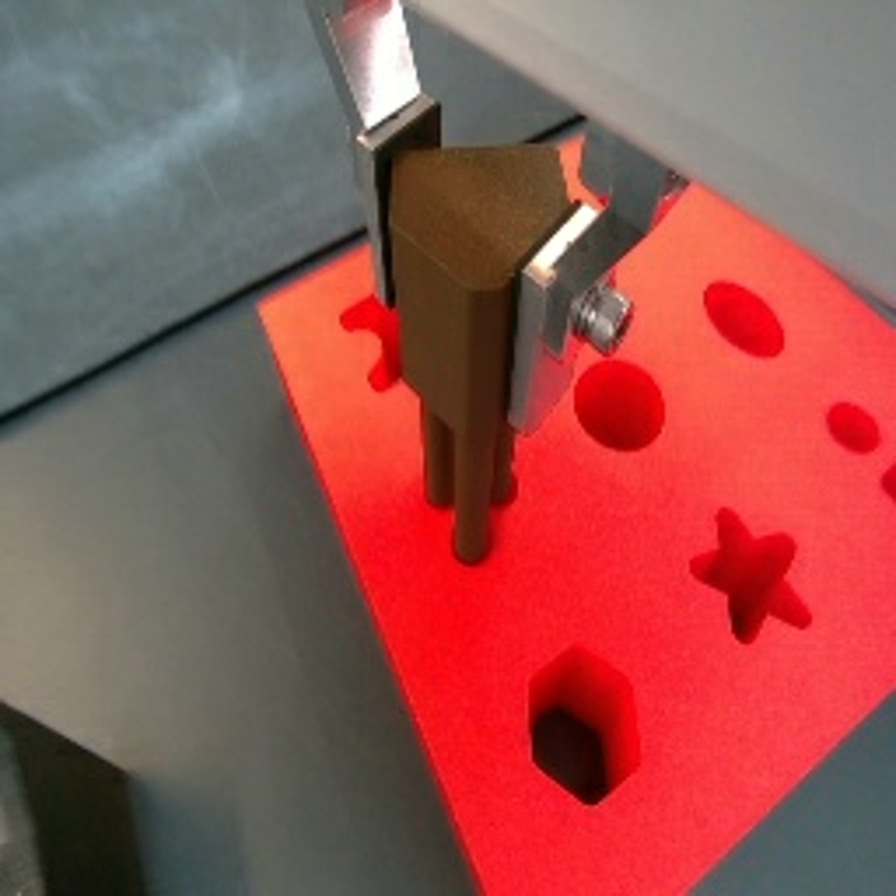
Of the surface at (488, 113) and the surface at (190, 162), the surface at (190, 162) is higher.
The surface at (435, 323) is 132 mm above the table.
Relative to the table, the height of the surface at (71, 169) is 56 mm.
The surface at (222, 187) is 35 mm above the table.
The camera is 221 mm above the table.
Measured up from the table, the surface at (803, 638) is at 50 mm.
